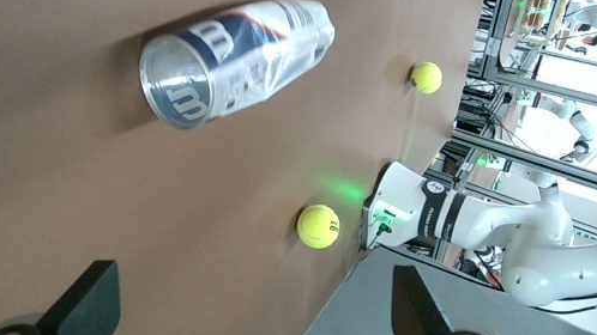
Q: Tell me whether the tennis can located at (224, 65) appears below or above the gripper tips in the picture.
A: Above
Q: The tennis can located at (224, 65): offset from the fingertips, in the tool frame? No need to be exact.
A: 4 cm to the left, 8 cm up, 22 cm forward
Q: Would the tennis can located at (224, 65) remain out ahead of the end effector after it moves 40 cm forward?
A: No
